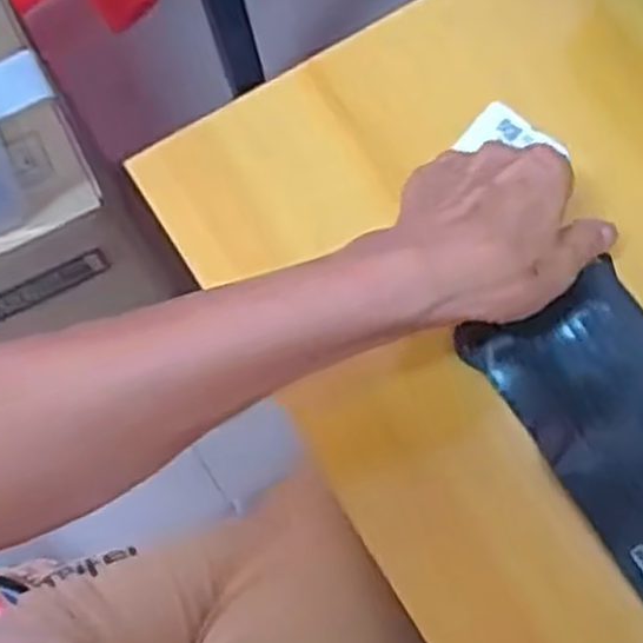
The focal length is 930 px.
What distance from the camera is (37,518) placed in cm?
33.0

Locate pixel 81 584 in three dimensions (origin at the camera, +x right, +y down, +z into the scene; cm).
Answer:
(-13.4, 14.8, 52.6)

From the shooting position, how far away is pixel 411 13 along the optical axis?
521mm

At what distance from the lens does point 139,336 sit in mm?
328

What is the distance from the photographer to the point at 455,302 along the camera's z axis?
0.343m

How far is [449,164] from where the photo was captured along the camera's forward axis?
397mm

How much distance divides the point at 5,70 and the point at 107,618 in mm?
464

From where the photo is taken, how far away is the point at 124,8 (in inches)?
44.87

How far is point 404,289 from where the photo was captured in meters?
0.337

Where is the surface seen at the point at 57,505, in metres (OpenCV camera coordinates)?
(-0.091, 0.065, 0.331)

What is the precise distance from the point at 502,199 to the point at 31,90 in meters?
0.533

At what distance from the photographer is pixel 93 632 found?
1.695ft

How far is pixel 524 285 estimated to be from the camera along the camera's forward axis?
0.360m

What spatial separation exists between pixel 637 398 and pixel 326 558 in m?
0.169

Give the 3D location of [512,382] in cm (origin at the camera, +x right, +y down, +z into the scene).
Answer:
(9.0, 2.8, 43.2)
